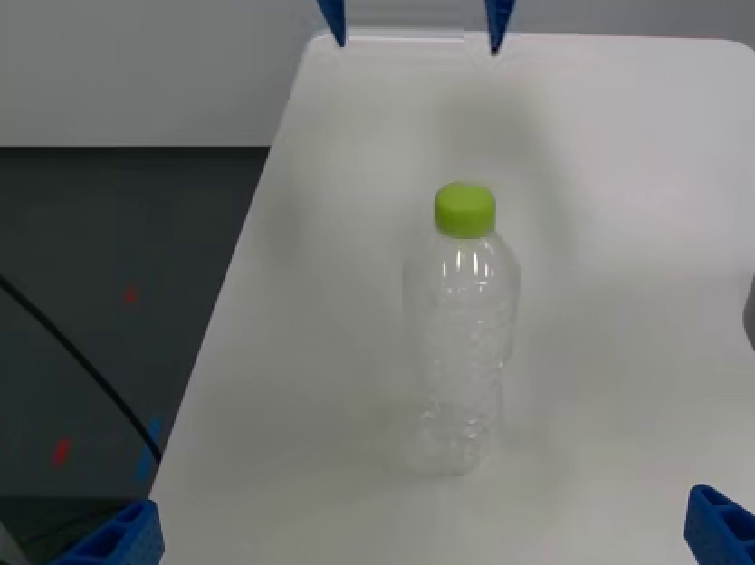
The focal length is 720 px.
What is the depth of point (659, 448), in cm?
46.6
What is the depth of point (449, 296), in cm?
34.1
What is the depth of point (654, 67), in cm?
84.5
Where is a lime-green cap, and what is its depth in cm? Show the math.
Position in the image: (453, 212)
Opposite edges: (435, 210), (495, 210)
Size in the image = 495 - 435 = 60 px
Physical size ≈ 2.8 cm
Distance from the camera = focal length · physical size / size in the image = 720 · 2.8 / 60 = 33.6 cm
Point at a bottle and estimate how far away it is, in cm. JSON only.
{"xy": [460, 296], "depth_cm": 34.1}
